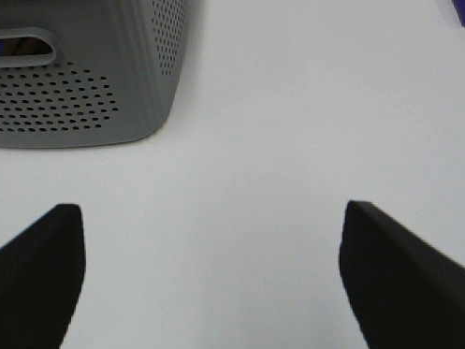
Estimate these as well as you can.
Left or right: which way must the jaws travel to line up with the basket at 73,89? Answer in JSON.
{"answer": "left"}

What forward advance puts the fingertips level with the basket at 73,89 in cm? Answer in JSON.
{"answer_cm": 27.2}

